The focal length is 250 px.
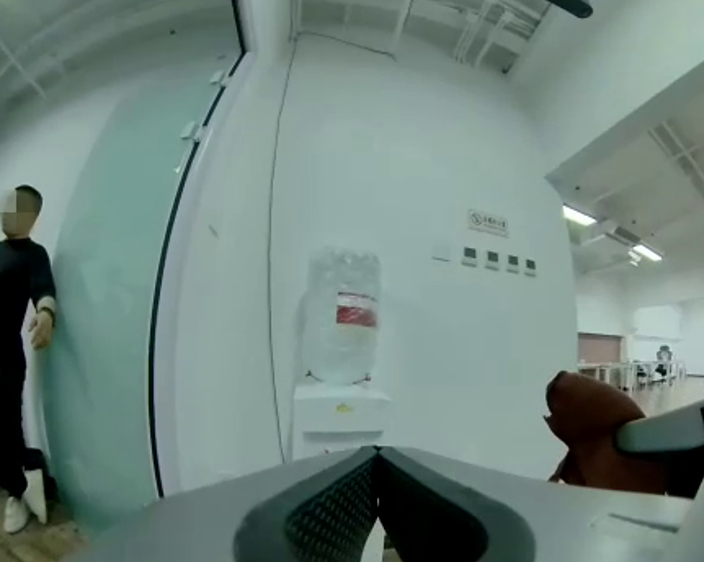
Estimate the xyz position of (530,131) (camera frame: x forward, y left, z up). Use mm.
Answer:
(1425, -1212, 1127)

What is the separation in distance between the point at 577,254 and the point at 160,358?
5.268 m

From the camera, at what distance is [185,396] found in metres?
0.725

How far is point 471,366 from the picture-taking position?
97.9 cm

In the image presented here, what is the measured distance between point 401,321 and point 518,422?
81.0 cm

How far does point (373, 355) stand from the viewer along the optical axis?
77.8cm

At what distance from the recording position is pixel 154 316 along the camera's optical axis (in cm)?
65.3

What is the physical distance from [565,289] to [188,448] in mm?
1985

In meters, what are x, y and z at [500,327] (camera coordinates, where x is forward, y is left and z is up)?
(1.038, -0.708, -0.203)

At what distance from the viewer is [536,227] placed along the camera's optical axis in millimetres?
1208

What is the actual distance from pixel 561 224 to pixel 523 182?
35.5 centimetres

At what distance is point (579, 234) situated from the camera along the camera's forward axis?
3.109m

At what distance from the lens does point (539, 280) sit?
1.127 metres

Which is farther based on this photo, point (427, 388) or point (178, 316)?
point (427, 388)

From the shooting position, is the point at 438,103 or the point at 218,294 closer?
the point at 218,294

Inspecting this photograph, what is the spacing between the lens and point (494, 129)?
136.5 centimetres

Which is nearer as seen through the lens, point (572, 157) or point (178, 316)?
point (178, 316)

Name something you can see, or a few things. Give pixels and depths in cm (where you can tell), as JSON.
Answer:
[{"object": "person", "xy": [7, 347]}, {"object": "cloth", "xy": [597, 435], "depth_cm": 11.5}, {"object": "dispenser", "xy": [338, 420], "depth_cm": 61.9}]
